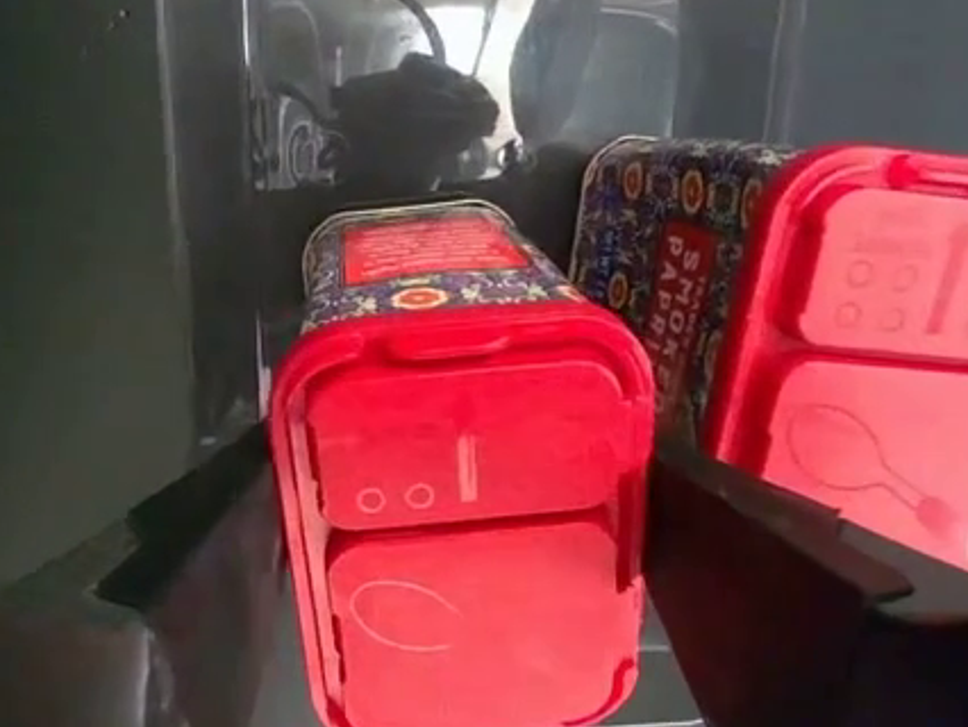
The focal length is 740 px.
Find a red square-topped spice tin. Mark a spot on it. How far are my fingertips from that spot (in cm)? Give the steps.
Where the fingertips would meet: at (458, 462), depth ≈ 10.9 cm
Red square-topped spice tin: at (448, 485), depth ≈ 8.2 cm
Ahead = object depth - fingertip depth = 8.2 - 10.9 = -2.7 cm
Right of the fingertips ≈ -0.4 cm
Down from the fingertips ≈ -0.2 cm
Distance = sqrt(ahead^2 + right^2 + down^2) = sqrt((-2.7)^2 + (-0.4)^2 + (-0.2)^2) = 2.7 cm
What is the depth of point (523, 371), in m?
0.08
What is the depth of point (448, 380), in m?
0.08
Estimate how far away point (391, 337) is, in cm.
7.9
